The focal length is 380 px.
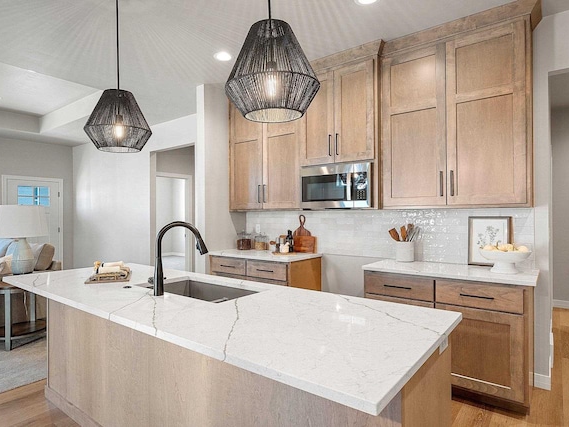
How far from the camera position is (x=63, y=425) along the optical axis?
7.29 feet

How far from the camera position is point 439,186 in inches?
112

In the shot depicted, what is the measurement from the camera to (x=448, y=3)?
253cm

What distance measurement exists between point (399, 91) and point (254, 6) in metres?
1.32

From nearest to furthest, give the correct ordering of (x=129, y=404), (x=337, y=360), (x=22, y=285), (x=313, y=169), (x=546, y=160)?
(x=337, y=360)
(x=129, y=404)
(x=22, y=285)
(x=546, y=160)
(x=313, y=169)

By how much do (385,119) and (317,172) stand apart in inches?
29.5

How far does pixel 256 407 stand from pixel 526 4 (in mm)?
2886

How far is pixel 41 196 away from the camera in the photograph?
7270 mm

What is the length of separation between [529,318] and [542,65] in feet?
5.82

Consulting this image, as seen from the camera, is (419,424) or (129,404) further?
(129,404)

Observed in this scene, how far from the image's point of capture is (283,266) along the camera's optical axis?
11.0 feet

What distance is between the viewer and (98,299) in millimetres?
1776

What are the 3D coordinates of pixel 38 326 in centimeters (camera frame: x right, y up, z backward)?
(-264, -121, -397)

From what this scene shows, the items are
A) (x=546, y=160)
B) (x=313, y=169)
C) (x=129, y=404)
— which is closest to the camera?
(x=129, y=404)

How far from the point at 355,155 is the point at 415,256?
3.29 ft

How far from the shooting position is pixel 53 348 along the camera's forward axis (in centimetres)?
241

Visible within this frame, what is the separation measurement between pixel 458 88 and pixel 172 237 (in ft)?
33.2

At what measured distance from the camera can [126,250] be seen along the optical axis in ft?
20.9

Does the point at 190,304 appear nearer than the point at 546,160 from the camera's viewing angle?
Yes

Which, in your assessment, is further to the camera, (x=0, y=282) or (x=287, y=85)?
(x=0, y=282)

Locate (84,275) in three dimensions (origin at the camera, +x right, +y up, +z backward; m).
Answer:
(-1.33, -0.41, -2.47)

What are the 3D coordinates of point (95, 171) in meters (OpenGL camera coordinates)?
(-3.61, 0.80, -7.09)

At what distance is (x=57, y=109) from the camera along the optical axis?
228 inches
